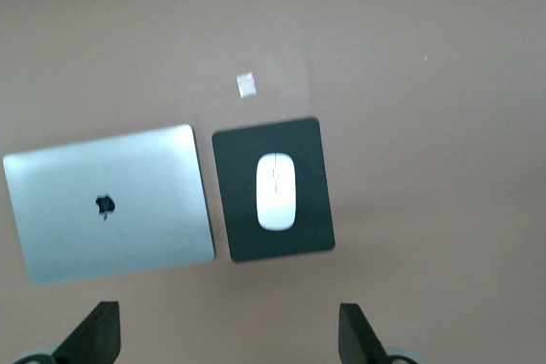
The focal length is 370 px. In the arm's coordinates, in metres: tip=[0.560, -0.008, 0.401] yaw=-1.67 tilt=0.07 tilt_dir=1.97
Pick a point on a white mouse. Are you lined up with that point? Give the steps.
White mouse: pixel (275, 181)
Going straight down, the gripper lands at: (263, 181)
Offset right in the image: about 0.018 m
Offset up in the image: about 0.001 m
Image right, in the arm's axes = (cos(yaw), sin(yaw)) = (cos(-1.67), sin(-1.67)) = (-0.099, -0.995)
Image up, in the arm's axes = (-sin(yaw), cos(yaw)) = (0.995, -0.099)
Move = offset right * image right + offset up * image up = 0.018 * (-0.099, -0.995) + 0.001 * (0.995, -0.099) = (-0.001, -0.018) m
Target = tip + move = (0.560, -0.008) + (-0.001, -0.018) = (0.559, -0.026) m
Distance to move = sqrt((-0.001)^2 + (-0.018)^2) = 0.018 m
Lined up (within 0.02 m)? 0.018 < 0.02, so yes
